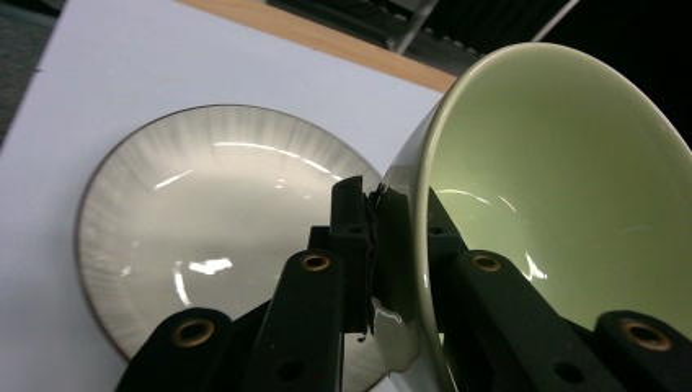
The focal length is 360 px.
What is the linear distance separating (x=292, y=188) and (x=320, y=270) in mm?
177

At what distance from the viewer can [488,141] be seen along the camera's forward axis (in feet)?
0.541

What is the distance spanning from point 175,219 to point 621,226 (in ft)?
0.730

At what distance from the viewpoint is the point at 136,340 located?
0.142m

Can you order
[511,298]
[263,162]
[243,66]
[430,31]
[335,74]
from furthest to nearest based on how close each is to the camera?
[430,31]
[335,74]
[243,66]
[263,162]
[511,298]

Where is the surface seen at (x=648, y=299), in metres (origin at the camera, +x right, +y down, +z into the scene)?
(0.126, 0.043, 0.147)

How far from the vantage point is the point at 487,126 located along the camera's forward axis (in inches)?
6.24

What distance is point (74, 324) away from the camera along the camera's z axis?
0.501 ft

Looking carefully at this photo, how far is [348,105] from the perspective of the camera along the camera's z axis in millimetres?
344

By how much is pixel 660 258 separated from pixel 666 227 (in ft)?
0.044

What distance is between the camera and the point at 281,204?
0.233 meters

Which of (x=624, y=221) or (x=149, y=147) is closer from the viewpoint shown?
(x=624, y=221)

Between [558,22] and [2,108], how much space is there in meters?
2.314

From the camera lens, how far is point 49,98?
0.205m

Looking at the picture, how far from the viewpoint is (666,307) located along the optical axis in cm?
13.9

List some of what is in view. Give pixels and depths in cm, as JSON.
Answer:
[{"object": "plate", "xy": [212, 213], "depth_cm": 20.8}, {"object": "bowl", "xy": [555, 178], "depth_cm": 17.1}]

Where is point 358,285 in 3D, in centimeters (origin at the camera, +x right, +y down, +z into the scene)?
(0.3, 2.0, 8.1)

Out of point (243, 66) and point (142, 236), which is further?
point (243, 66)
